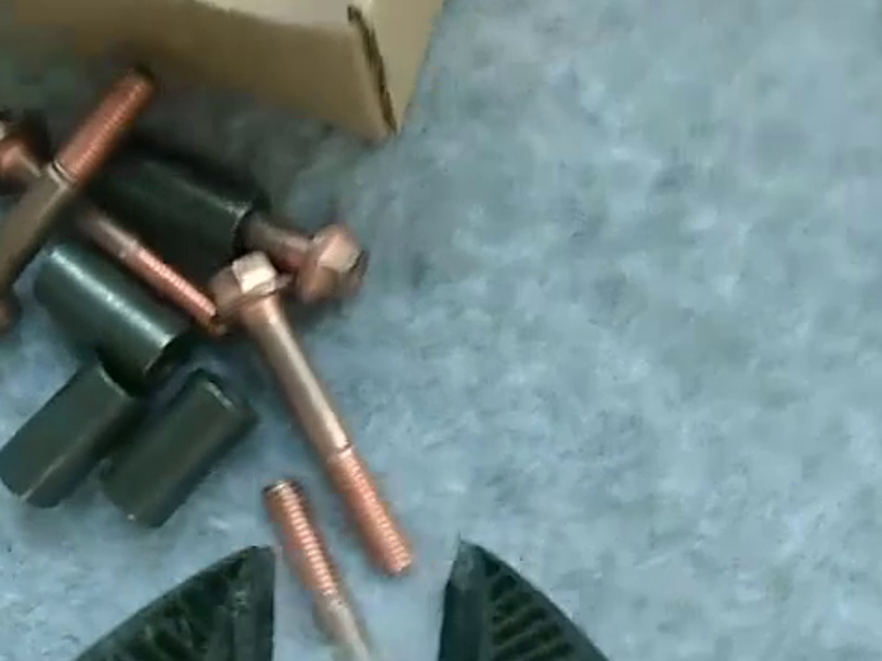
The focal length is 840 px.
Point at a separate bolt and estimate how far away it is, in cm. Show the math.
Location: (247, 286)
Edges: (236, 262), (380, 568)
Span in the image = √((380 − 236)² + (568 − 262)²) = 338 px
Physical span ≈ 7.3 cm
Distance from the camera = focal length × physical span ÷ span in the image = 840 × 7.3 ÷ 338 = 18.1 cm
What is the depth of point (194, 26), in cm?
15.8
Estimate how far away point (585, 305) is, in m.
0.178
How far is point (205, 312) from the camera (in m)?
0.186
